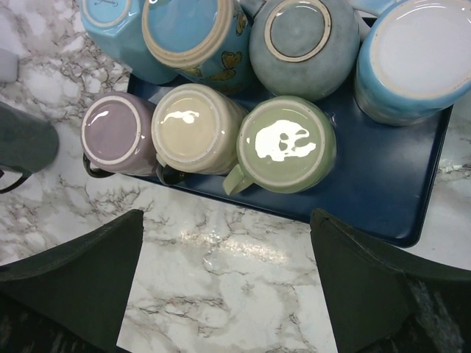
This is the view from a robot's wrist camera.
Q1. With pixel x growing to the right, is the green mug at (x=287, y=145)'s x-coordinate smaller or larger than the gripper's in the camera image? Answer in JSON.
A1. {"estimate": "larger"}

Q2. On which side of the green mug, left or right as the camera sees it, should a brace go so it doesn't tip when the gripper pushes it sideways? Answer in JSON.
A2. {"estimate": "right"}

